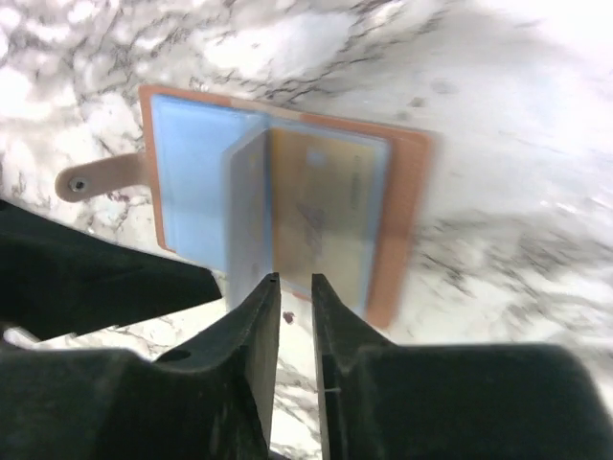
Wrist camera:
The camera depth at pixel (412,140) is 15.6 centimetres.
Going straight from pixel (44,94) to pixel (597,355) covers 34.6 centimetres.
The z-distance from the camera to pixel (44,94) is 24.7 centimetres.
The distance from the camera to pixel (597,355) is 16.3 centimetres.
Between pixel (203,168) and pixel (97,339), the one that comes first in depth is pixel (203,168).
The picture puts pixel (557,159) at a depth of 14.0 centimetres.
